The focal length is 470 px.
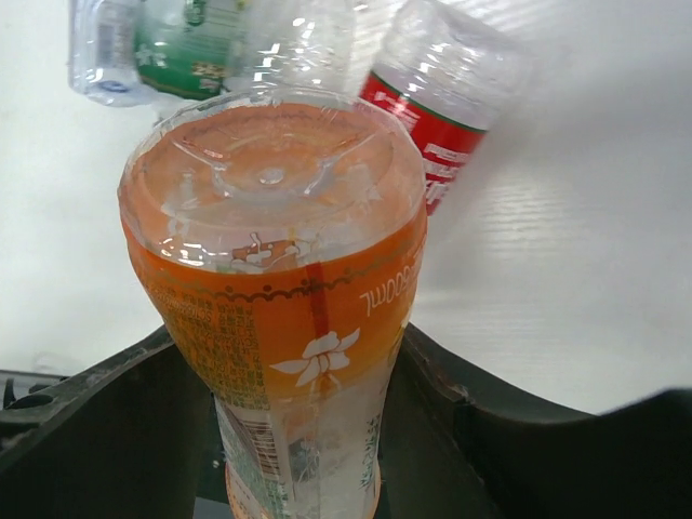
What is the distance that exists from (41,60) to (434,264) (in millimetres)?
351

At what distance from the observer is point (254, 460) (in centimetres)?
10.6

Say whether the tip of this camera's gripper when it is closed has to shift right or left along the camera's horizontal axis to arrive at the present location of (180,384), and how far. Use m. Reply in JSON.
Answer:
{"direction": "left", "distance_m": 0.021}

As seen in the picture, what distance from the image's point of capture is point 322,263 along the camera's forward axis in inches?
3.03

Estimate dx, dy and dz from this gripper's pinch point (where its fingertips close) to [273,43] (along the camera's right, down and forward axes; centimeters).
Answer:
(-2.1, -13.0, 9.1)

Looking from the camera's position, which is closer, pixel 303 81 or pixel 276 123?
pixel 276 123

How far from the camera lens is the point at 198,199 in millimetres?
85

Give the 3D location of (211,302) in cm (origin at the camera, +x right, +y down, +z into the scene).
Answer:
(-2.3, 0.7, 7.9)

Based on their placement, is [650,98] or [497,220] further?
[497,220]

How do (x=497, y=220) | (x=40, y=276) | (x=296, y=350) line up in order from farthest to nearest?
(x=40, y=276)
(x=497, y=220)
(x=296, y=350)

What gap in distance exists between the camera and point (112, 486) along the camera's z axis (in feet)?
0.221

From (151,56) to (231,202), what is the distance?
0.202 m

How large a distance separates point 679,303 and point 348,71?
213 millimetres

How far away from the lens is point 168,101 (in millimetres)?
263

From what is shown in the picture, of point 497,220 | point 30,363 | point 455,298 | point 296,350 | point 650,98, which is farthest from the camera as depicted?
point 30,363

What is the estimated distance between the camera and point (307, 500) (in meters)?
0.115

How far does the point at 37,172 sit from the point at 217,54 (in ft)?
0.900

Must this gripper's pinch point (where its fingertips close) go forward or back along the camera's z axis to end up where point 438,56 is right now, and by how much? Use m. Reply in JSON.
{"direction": "forward", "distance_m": 0.047}

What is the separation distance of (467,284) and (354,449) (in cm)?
19.6

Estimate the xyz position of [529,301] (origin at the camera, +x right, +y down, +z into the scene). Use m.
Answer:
(0.105, 0.024, 0.280)

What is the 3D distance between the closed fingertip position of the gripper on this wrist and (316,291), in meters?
0.071

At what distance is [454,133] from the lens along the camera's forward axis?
0.680 feet

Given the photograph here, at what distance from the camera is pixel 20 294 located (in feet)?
1.629

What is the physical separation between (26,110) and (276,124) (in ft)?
1.326

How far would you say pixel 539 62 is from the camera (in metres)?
0.234

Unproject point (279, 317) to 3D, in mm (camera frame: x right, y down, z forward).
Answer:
(-12, 10, 80)

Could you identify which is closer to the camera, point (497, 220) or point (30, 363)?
point (497, 220)
